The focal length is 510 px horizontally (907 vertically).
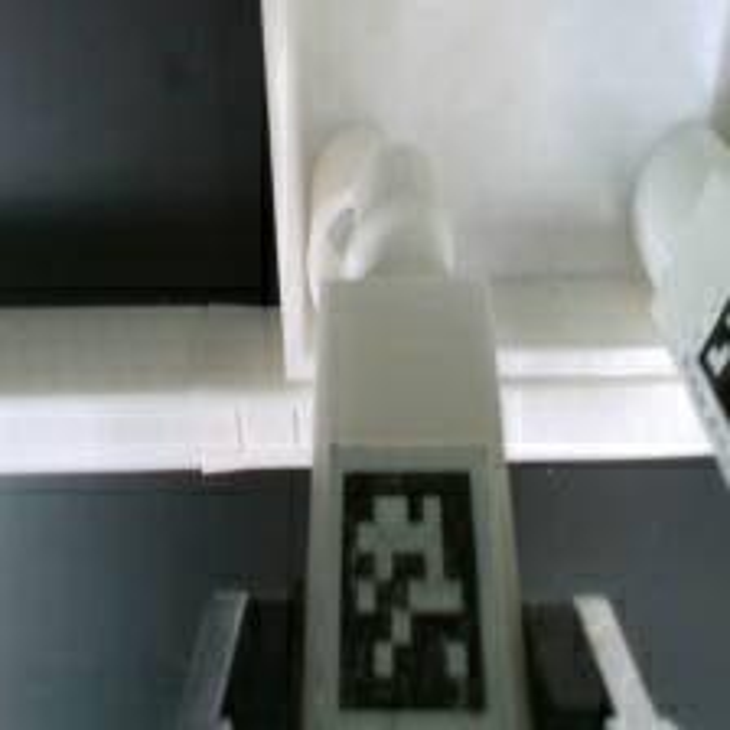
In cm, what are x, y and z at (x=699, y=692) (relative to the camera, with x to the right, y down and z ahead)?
(19.3, 11.0, 30.3)

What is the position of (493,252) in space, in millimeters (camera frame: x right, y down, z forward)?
(46, -22, 191)

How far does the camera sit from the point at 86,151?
0.18 m

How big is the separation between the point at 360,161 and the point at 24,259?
12.9cm

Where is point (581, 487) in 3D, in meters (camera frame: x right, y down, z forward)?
(0.098, 0.033, 0.239)

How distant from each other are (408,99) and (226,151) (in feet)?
0.21

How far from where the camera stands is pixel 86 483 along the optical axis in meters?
0.23

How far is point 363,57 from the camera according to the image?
0.17 m

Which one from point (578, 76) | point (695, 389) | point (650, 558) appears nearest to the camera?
point (695, 389)

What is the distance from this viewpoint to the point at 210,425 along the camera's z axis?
0.590 feet

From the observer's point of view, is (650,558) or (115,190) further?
(650,558)

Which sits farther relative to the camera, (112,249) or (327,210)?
(112,249)

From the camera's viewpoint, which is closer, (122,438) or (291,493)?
(122,438)

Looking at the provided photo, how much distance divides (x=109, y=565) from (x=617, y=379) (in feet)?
0.75

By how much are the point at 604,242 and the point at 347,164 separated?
9.8 cm

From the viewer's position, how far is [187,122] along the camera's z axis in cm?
17.4

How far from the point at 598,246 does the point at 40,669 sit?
0.975 ft

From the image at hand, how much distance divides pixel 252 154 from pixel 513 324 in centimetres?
9.7

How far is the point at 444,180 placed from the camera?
0.18 meters

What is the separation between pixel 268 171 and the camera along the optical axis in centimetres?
18.1

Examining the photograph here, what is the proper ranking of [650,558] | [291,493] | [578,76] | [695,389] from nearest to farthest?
[695,389]
[578,76]
[291,493]
[650,558]

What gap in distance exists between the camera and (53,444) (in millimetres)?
180

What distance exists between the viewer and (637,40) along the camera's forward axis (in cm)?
16.6
